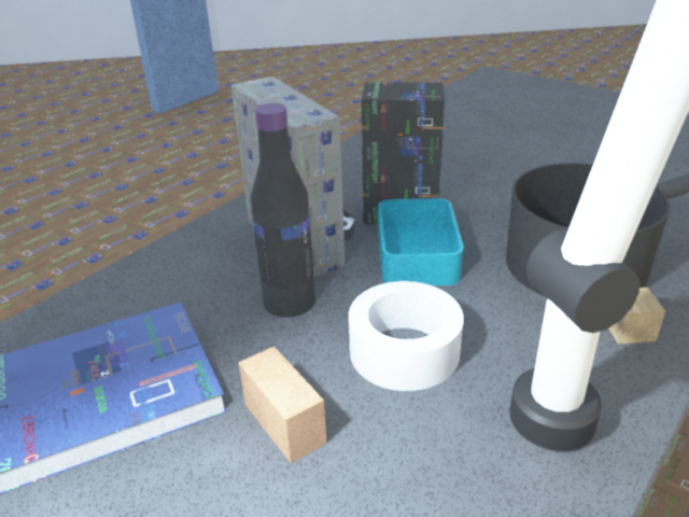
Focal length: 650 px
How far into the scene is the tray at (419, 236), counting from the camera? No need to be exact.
around 86 cm
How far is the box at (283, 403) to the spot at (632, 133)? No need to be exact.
around 33 cm
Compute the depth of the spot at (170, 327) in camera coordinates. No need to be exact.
around 68 cm
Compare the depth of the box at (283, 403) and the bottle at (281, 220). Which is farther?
the bottle
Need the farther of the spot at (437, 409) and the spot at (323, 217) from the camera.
the spot at (323, 217)
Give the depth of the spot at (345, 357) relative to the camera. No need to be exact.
around 67 cm
